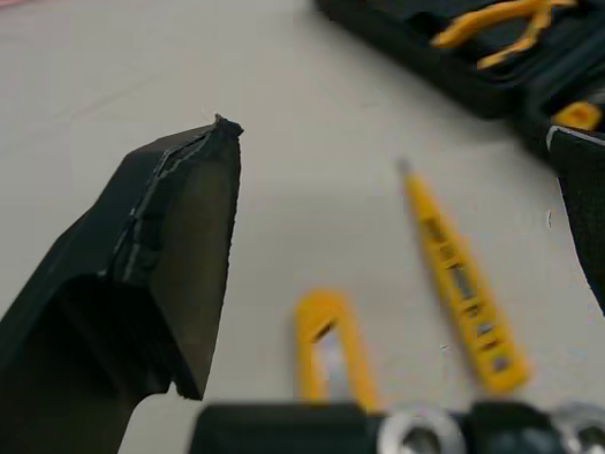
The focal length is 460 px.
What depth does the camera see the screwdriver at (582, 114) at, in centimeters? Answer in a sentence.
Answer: The distance from the camera to the screwdriver at (582, 114) is 25.5cm.
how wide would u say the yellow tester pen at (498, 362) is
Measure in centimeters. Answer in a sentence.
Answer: In reality, the yellow tester pen at (498, 362) is 2.0cm wide.
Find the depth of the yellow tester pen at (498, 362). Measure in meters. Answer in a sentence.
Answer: Seen from the camera, the yellow tester pen at (498, 362) lies at a depth of 0.187m.
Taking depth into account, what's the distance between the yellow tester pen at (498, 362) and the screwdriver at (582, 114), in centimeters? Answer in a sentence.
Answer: The actual distance between the yellow tester pen at (498, 362) and the screwdriver at (582, 114) is close to 14.8cm.
